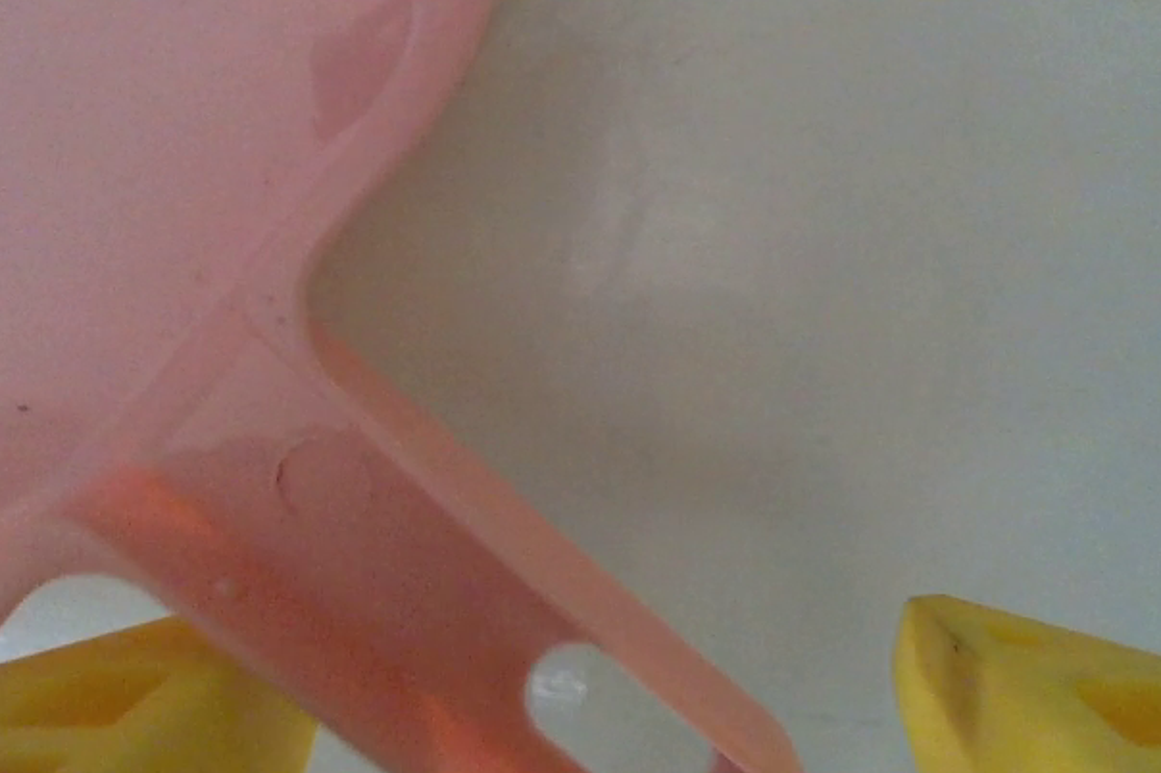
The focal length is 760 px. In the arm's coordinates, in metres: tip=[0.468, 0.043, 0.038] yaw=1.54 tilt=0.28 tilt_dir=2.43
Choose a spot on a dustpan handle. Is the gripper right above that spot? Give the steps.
Dustpan handle: pixel (335, 539)
Where the gripper would land: (590, 548)
Offset right in the image ≈ -0.030 m
Offset up in the image ≈ 0.020 m
Image right, in the arm's axes = (cos(yaw), sin(yaw)) = (cos(1.54), sin(1.54)) = (0.031, 1.000)
Image up, in the arm's axes = (-sin(yaw), cos(yaw)) = (-1.000, 0.031)
Move = offset right × image right + offset up × image up = -0.030 × (0.031, 1.000) + 0.020 × (-1.000, 0.031) = (-0.021, -0.029) m
Target = tip + move = (0.468, 0.043) + (-0.021, -0.029) = (0.447, 0.014) m
Distance to move = √((-0.021)² + (-0.029)²) = 0.036 m
Lined up (within 0.02 m)? 0.036 ≥ 0.02, so no
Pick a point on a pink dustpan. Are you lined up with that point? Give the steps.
Pink dustpan: pixel (216, 62)
Where the gripper would land: (590, 548)
Offset right in the image ≈ -0.044 m
Offset up in the image ≈ 0.067 m
Image right, in the arm's axes = (cos(yaw), sin(yaw)) = (cos(1.54), sin(1.54)) = (0.031, 1.000)
Image up, in the arm's axes = (-sin(yaw), cos(yaw)) = (-1.000, 0.031)
Move = offset right × image right + offset up × image up = -0.044 × (0.031, 1.000) + 0.067 × (-1.000, 0.031) = (-0.068, -0.042) m
Target = tip + move = (0.468, 0.043) + (-0.068, -0.042) = (0.400, 0.001) m
Distance to move = √((-0.068)² + (-0.042)²) = 0.080 m
Lined up (within 0.02 m)? 0.080 ≥ 0.02, so no
